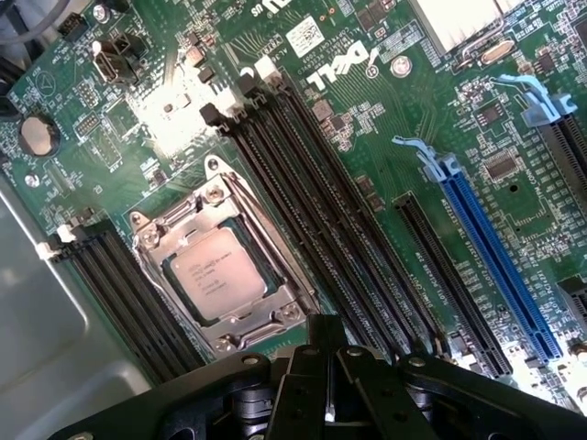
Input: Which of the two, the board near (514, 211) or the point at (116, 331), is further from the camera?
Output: point at (116, 331)
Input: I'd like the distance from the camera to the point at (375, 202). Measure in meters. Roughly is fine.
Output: 0.16
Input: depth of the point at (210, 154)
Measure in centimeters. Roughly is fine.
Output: 17
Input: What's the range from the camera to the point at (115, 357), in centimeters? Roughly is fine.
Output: 22
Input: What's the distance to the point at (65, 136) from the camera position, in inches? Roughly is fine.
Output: 8
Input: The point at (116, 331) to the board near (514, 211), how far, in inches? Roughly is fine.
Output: 9
